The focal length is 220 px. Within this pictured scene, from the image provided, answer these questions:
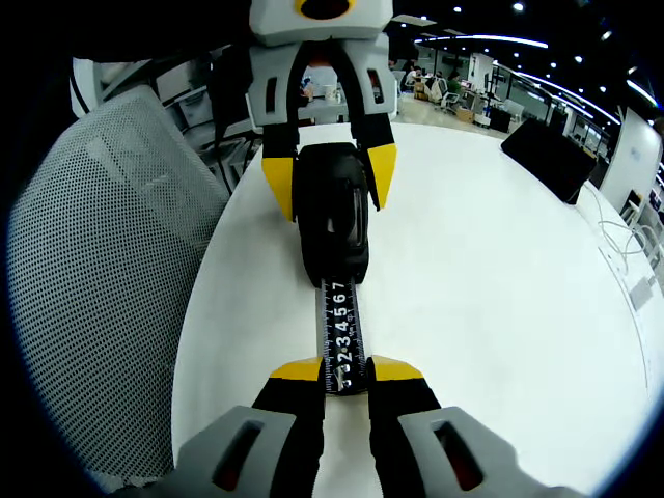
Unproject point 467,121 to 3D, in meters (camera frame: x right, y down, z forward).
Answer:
(2.475, -2.601, 3.201)

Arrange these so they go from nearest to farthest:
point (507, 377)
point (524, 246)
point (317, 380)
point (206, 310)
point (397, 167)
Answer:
point (317, 380) < point (507, 377) < point (206, 310) < point (524, 246) < point (397, 167)

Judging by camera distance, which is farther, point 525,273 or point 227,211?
point 227,211

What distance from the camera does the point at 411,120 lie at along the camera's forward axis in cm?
285.0

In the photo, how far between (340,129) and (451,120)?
4.088m

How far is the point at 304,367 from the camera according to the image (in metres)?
0.089

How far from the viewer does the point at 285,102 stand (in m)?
0.113

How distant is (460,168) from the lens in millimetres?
294

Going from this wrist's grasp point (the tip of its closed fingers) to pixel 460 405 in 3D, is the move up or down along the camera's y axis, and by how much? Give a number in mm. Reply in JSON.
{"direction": "down", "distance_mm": 32}

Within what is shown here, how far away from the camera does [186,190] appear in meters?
0.193

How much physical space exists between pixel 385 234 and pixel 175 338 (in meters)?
0.215

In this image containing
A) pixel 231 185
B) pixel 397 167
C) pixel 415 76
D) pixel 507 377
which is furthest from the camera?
pixel 415 76

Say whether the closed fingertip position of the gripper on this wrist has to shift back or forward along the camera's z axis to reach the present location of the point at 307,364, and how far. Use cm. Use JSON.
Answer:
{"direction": "back", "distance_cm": 3.3}

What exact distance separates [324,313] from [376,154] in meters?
0.110

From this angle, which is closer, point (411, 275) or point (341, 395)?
point (341, 395)

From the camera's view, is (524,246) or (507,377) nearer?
(507,377)

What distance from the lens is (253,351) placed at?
0.129 meters

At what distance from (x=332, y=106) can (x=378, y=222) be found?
853 millimetres

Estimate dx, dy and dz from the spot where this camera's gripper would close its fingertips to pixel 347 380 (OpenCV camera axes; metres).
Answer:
(0.000, 0.006, -0.019)

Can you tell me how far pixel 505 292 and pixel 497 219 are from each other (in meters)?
0.108

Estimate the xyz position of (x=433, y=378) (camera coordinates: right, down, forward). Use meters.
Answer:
(0.058, 0.077, 0.114)

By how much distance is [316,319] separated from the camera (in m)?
0.145

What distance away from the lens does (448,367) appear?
0.117 meters

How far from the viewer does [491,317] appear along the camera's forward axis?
136mm

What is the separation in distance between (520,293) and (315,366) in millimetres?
182

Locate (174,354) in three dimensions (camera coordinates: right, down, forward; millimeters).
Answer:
(-147, 88, 140)

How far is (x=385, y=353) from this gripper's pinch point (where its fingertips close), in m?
0.024
